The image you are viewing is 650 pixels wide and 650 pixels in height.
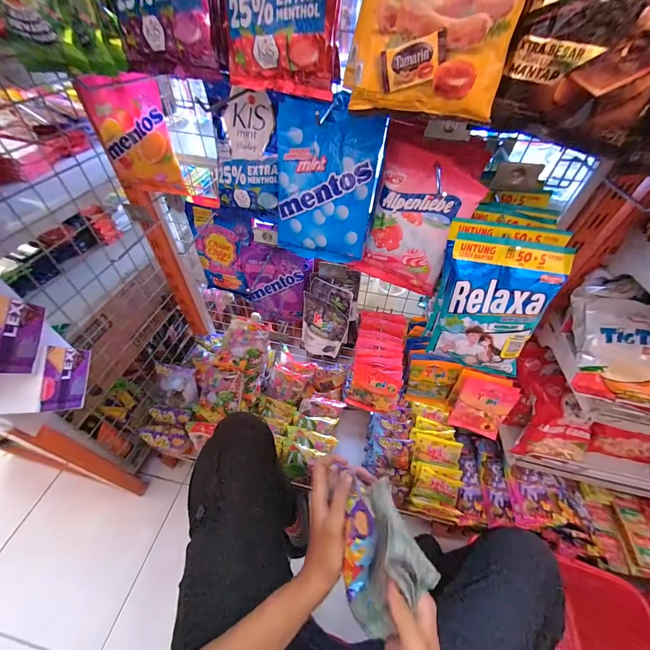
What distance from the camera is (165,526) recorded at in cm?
86.4

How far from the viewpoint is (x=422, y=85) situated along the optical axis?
26.0cm

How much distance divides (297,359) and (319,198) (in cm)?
70.6

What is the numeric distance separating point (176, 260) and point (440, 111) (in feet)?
2.316

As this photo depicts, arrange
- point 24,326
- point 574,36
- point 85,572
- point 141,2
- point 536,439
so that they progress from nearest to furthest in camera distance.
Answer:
point 574,36
point 141,2
point 24,326
point 536,439
point 85,572

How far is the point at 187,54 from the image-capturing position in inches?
14.16

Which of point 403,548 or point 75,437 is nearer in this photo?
point 403,548

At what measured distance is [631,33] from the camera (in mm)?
218

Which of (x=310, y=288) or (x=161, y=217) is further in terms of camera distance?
(x=161, y=217)

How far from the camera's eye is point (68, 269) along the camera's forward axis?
23.16 inches

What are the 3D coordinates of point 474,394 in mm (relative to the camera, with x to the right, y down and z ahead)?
(326, 152, 636)

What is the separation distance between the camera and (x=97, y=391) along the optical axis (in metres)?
0.702

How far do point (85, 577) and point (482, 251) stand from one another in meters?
1.171

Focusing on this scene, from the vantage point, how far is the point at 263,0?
0.311 m

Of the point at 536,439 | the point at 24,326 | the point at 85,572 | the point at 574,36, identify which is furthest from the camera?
the point at 85,572

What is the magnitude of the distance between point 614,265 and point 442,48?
486 mm

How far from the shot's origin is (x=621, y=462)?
0.664 metres

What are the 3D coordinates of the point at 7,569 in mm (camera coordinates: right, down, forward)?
(-820, 632, 753)

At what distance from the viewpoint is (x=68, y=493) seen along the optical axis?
0.817 m

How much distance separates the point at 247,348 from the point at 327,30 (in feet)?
2.285

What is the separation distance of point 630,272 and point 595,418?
0.791 ft

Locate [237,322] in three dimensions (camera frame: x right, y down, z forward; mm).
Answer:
(-267, -9, 888)

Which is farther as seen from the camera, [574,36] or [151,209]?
[151,209]
